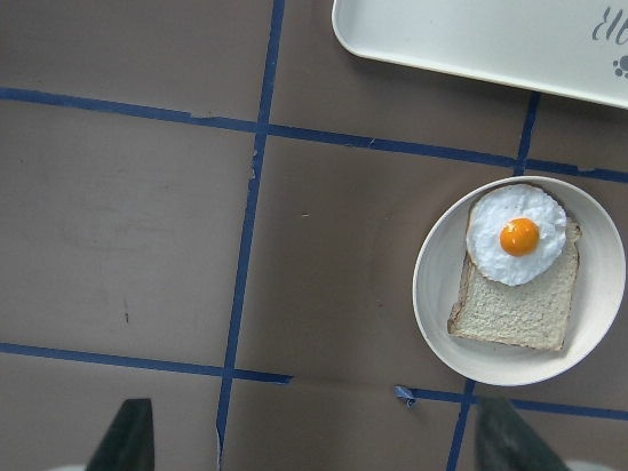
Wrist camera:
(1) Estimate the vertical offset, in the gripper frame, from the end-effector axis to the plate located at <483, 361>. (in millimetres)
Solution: Down 115 mm
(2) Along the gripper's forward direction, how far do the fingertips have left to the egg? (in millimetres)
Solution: Approx. 307 mm
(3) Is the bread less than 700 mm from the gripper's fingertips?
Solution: Yes
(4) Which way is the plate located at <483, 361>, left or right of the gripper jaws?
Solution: Right
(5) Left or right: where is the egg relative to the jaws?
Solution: Right
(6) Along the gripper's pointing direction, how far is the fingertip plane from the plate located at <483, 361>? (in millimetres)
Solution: Approx. 339 mm
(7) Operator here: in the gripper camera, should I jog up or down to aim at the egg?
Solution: Up
